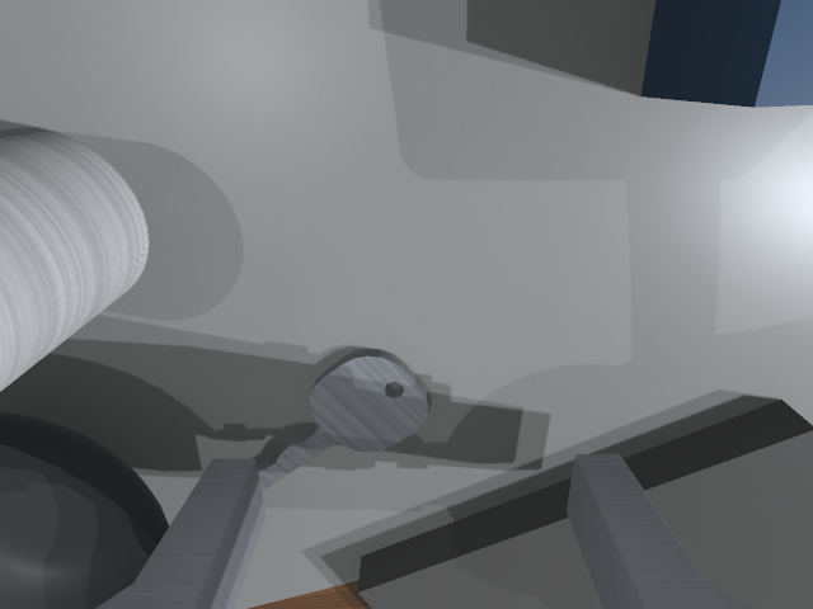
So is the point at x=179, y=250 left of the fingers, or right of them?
Left
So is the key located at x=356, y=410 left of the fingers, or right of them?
Left
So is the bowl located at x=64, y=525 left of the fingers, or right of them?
Left
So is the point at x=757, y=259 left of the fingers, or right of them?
Right
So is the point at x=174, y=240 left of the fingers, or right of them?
Left
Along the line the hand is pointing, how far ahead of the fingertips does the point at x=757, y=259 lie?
0.4in
